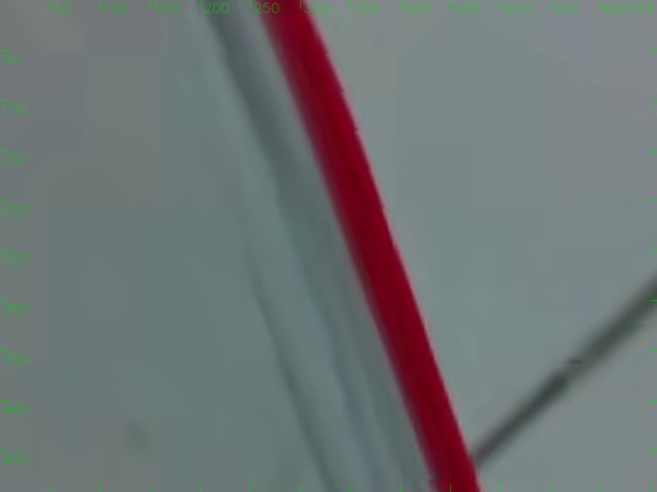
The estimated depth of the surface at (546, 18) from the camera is 31.2 centimeters.
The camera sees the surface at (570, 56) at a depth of 31.1 centimeters.
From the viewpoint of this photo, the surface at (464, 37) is 31.8 centimeters away.
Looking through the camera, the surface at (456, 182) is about 32.1 centimeters away.
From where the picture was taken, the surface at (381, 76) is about 32.2 centimeters away.
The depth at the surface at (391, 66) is 32.1 centimeters.
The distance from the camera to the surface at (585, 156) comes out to 31.2 centimeters.
